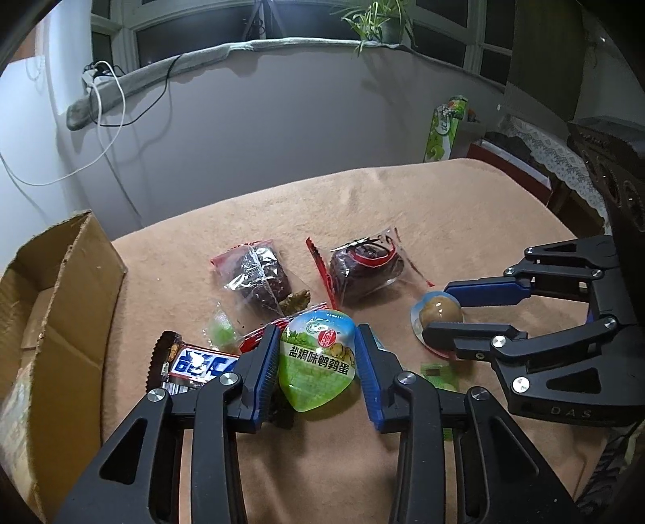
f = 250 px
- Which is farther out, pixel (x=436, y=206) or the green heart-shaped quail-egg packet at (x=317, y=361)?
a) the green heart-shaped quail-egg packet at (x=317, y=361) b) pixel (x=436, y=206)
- b
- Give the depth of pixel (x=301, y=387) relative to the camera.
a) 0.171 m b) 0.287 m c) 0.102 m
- c
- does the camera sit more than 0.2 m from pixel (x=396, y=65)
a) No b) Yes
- b
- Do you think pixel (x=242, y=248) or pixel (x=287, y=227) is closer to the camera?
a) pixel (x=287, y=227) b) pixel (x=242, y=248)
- b
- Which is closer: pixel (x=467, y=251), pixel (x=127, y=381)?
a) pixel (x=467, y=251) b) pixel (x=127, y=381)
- b
